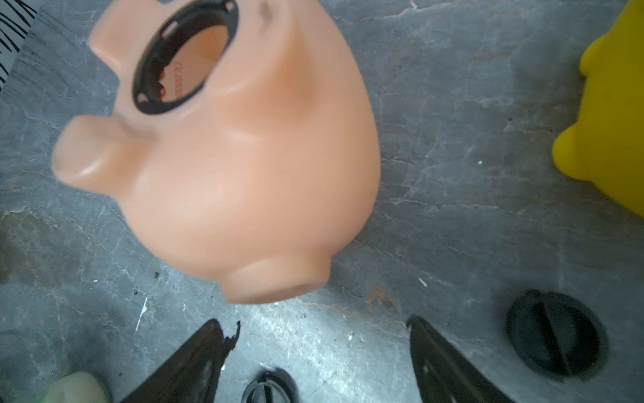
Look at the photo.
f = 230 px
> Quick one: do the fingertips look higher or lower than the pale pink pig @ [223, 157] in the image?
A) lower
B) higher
A) lower
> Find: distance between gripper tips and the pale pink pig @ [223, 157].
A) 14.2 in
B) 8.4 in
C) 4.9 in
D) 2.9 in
D) 2.9 in
